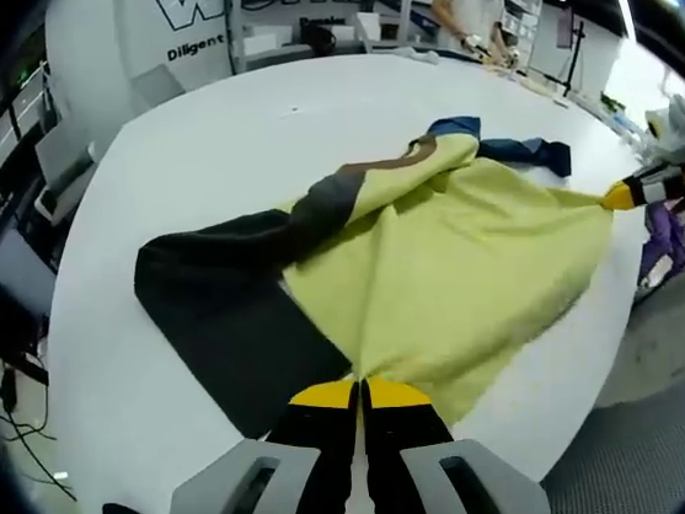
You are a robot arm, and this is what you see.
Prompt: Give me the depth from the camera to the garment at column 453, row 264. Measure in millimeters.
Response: 187 millimeters

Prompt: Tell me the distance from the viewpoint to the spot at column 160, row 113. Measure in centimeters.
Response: 57.7 centimeters

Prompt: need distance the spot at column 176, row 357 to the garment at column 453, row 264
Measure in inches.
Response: 9.0 inches

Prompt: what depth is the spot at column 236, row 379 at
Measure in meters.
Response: 0.154 meters

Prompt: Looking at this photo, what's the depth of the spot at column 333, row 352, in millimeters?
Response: 164 millimeters

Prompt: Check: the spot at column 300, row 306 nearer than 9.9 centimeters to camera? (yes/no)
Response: No

